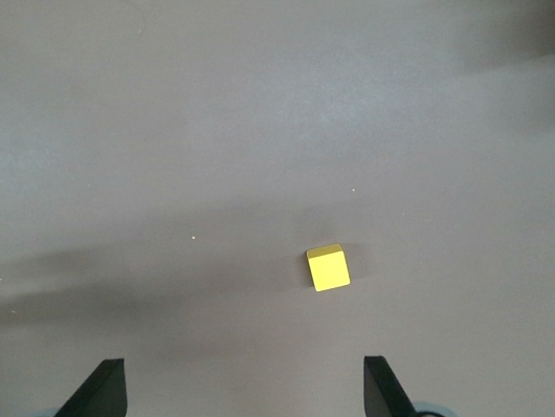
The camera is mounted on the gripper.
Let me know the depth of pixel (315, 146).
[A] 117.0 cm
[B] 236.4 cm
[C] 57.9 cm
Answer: C
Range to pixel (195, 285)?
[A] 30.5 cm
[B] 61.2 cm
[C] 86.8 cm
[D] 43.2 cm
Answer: B
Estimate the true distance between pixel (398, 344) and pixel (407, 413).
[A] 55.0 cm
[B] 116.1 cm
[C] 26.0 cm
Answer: A
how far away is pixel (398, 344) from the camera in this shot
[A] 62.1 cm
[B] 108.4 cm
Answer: A
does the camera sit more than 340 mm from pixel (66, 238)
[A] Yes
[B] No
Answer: A
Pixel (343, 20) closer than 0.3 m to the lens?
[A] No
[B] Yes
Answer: A
